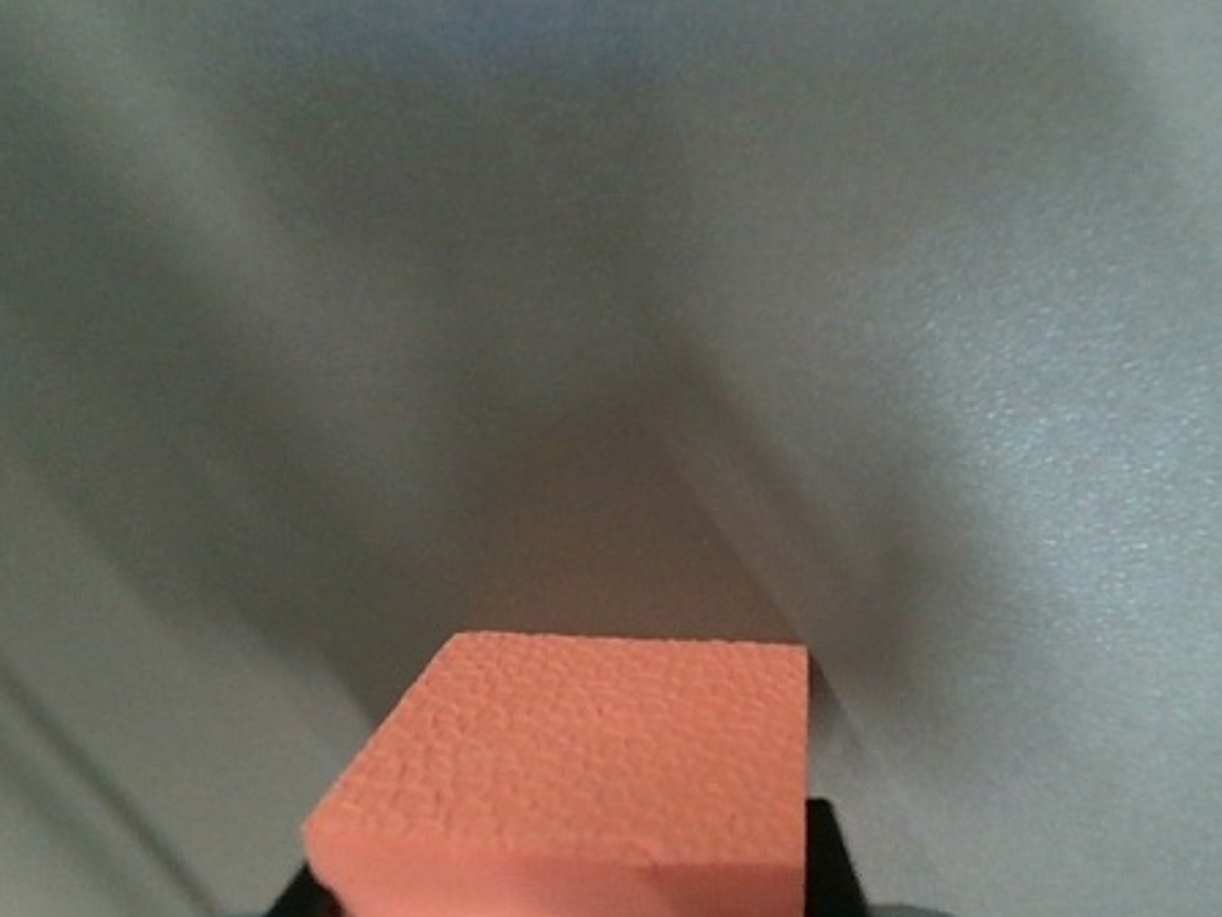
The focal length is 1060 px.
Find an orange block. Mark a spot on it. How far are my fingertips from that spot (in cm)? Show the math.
Where the fingertips would meet: pixel (589, 880), depth ≈ 16.4 cm
Orange block: pixel (557, 852), depth ≈ 12.1 cm
Forward = object depth - fingertip depth = 12.1 - 16.4 = -4.3 cm
Right of the fingertips ≈ -0.1 cm
Down from the fingertips ≈ -1.9 cm
Total distance = √(forward² + right² + down²) = √((-4.3)² + (-0.1)² + (-1.9)²) = 4.7 cm
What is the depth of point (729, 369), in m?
0.160
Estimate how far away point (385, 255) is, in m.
0.165
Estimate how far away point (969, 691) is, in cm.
16.6
